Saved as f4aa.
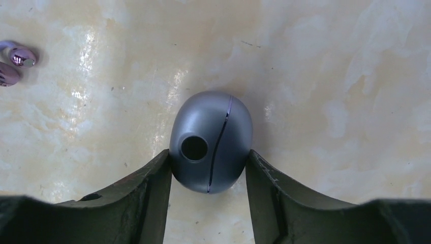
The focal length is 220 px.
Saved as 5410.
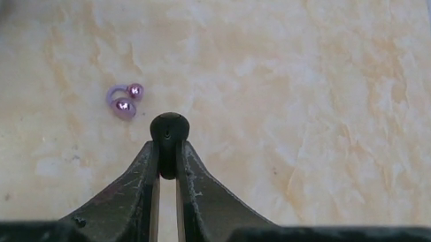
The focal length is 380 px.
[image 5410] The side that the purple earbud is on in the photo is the left.
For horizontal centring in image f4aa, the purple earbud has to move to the right.
